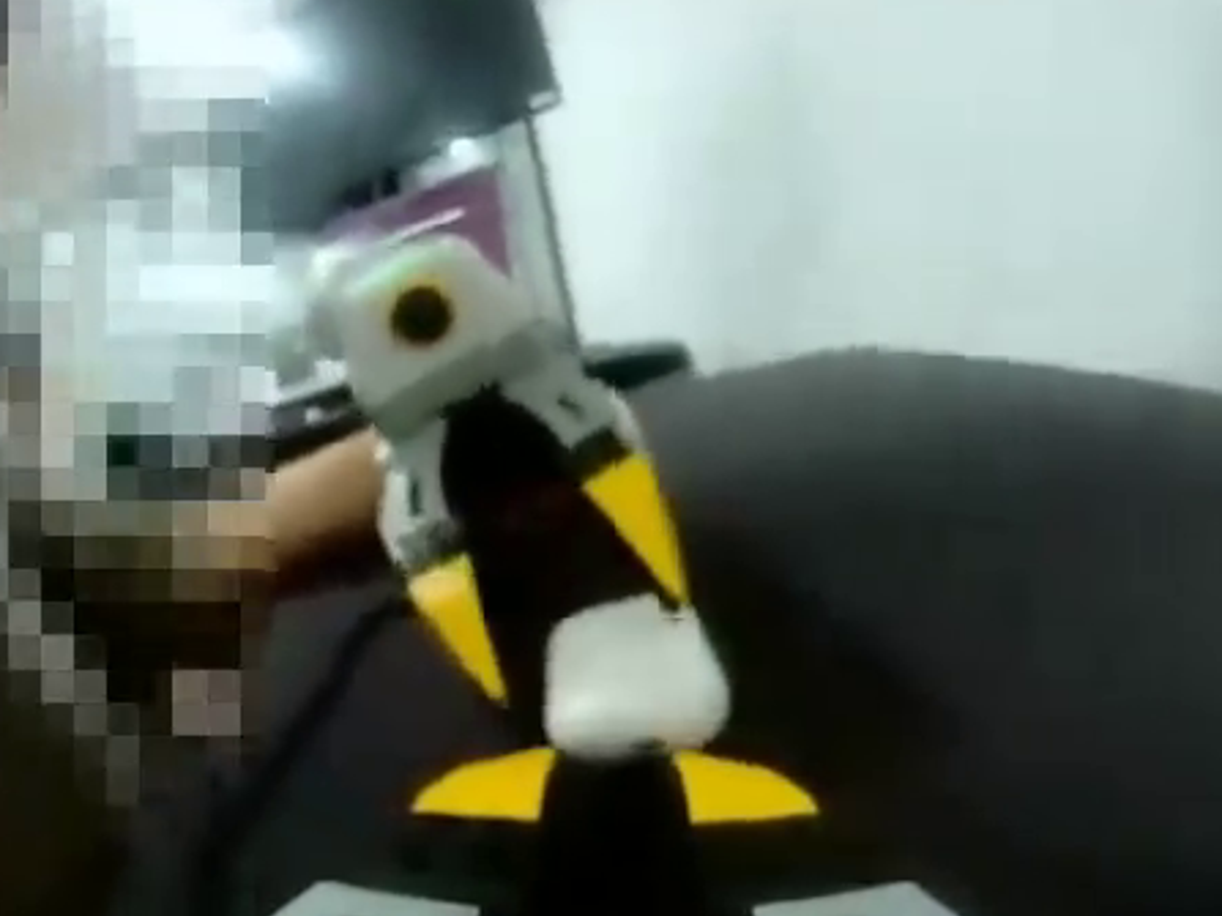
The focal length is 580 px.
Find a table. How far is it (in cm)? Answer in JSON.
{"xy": [1053, 654], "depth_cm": 12.1}
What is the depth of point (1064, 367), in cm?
44.3
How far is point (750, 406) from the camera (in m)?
0.512
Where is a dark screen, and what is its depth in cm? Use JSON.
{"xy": [408, 36], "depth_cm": 57.5}
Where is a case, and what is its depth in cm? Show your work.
Location: (627, 682)
Edge pixels: (546, 684), (720, 668)
Size in pixels = √((720 - 546)² + (684 - 668)²) = 175 px
True size ≈ 4.2 cm
Distance from the camera = focal length × true size / size in pixels = 580 × 4.2 / 175 = 13.9 cm
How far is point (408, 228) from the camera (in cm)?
76.1
